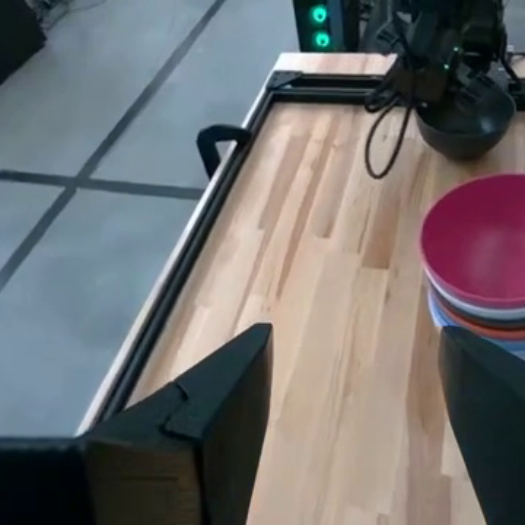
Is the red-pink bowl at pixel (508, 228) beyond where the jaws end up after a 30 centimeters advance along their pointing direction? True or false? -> true
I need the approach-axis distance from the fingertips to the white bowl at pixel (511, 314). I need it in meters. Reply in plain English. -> Along where the gripper points, the separation between its tips and the white bowl at pixel (511, 314) is 0.257 meters.
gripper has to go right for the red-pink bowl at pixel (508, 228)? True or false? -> true
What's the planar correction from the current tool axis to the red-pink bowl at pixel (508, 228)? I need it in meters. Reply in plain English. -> To center the red-pink bowl at pixel (508, 228) on the tool axis, the gripper moves 0.179 meters to the right and 0.071 meters down.
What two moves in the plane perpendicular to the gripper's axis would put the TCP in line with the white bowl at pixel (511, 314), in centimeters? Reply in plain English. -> To center the white bowl at pixel (511, 314) on the tool axis, the gripper moves 14.6 centimeters to the right and 11.5 centimeters down.
